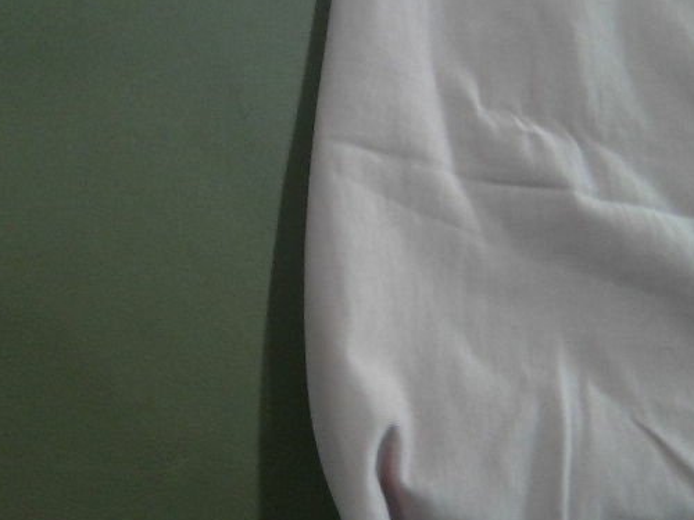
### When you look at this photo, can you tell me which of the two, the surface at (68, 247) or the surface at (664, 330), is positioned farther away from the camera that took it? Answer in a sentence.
The surface at (664, 330) is deeper.

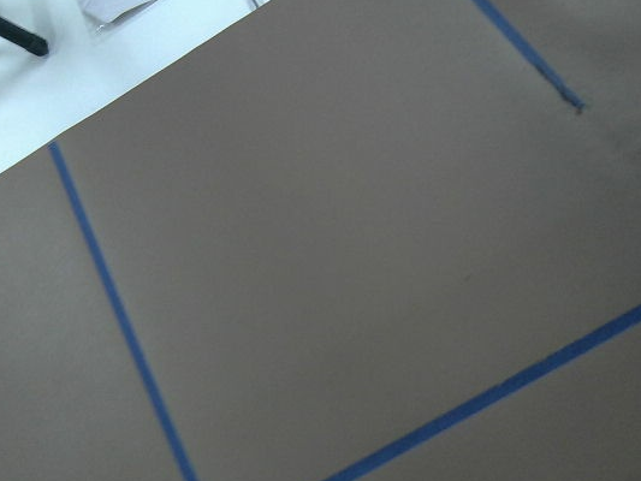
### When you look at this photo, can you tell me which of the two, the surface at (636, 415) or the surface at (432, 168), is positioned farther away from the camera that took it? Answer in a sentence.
The surface at (432, 168) is deeper.

